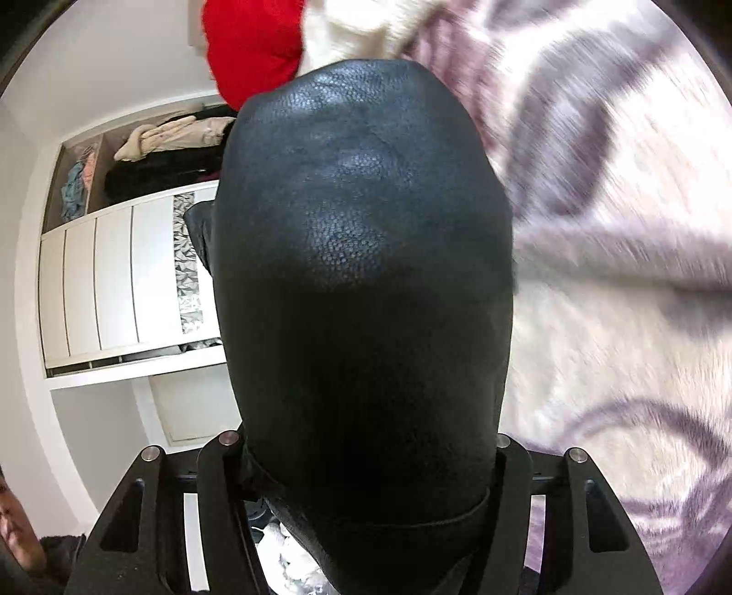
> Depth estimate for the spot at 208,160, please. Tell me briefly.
About 174 centimeters.
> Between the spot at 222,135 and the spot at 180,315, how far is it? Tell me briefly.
Somewhere around 141 centimeters.
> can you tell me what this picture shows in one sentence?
a black gripper is holding a dark leathery item above a fluffy purple and cream blanket, with white shelving and some clothes off to the side.
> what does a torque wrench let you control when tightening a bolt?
how much turning force is applied
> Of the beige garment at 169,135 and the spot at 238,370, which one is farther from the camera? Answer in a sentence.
The beige garment at 169,135 lies farther out.
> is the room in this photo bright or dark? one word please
bright
